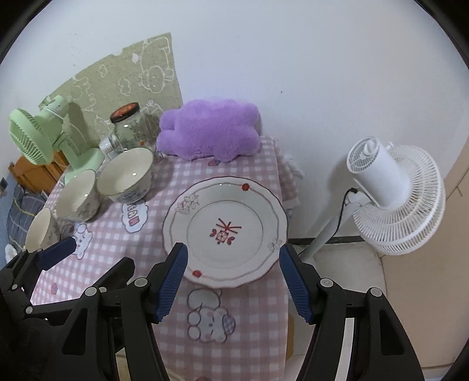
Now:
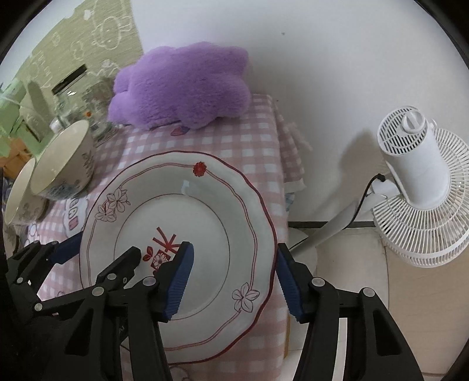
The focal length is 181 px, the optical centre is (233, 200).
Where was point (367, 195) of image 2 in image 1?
[345, 204]
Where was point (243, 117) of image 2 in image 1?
[255, 154]
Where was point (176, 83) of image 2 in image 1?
[214, 131]
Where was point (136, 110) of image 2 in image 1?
[183, 146]
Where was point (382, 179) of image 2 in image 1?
[355, 191]
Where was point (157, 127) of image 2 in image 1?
[196, 159]
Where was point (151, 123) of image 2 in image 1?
[193, 156]
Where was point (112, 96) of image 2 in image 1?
[159, 131]
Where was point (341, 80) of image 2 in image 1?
[323, 121]
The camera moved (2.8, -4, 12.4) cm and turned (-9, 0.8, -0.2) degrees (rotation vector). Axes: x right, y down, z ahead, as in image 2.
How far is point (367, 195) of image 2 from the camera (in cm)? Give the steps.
Same point in image 1: (345, 204)
Lens distortion: too large to triangulate
Depth ~ 26.8 cm
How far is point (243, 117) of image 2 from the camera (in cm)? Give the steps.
Same point in image 1: (255, 154)
Lens distortion: too large to triangulate
Depth ~ 23.4 cm
